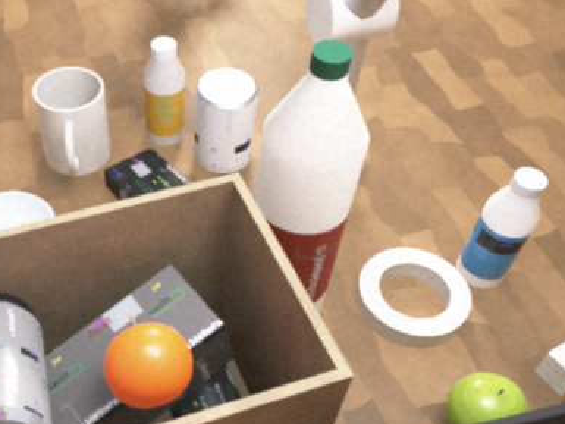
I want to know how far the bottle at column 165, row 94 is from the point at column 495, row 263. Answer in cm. 42.5 cm
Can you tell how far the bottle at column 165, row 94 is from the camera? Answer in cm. Looks like 84.8 cm.
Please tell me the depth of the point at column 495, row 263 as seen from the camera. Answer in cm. Roughly 77.2 cm.
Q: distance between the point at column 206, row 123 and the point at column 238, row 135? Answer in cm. Roughly 4.2 cm.
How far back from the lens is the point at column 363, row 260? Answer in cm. The point at column 363, row 260 sits about 81.1 cm away.
